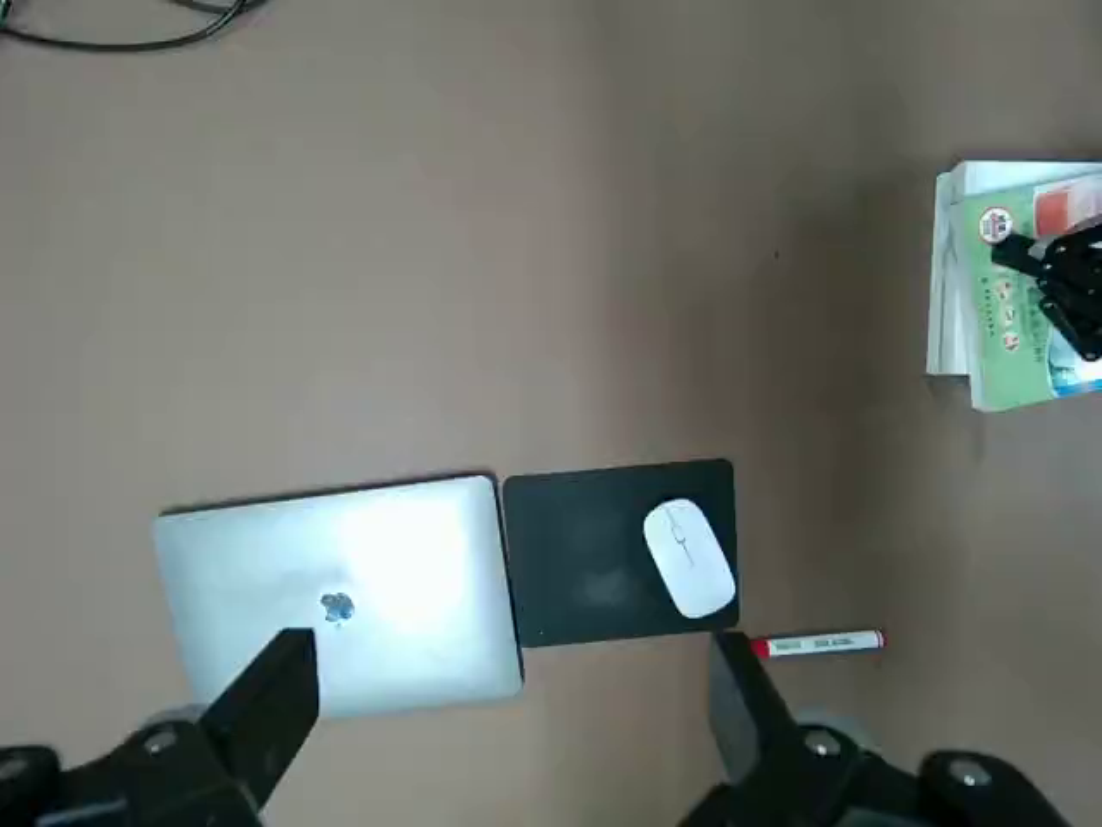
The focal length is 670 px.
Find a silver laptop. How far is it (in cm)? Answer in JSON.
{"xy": [391, 572], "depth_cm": 60.0}
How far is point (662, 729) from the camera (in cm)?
63.8
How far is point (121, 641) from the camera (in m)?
0.61
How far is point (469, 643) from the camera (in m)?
0.61
